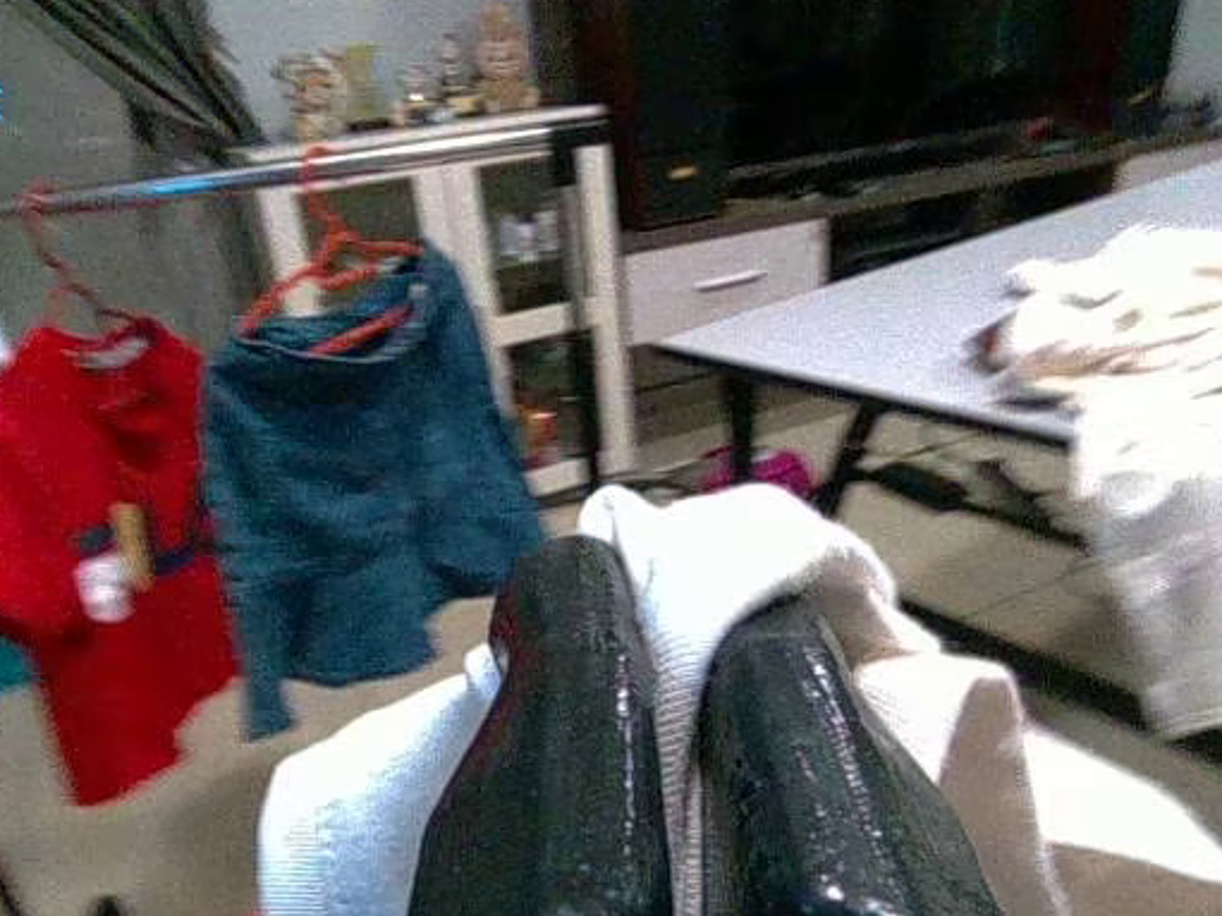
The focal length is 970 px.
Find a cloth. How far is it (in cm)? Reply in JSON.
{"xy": [80, 434], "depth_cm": 81.6}
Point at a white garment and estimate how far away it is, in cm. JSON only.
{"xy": [350, 804], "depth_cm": 10.5}
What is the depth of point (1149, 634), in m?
0.59
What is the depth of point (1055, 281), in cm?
89.9
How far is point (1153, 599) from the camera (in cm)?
58.9
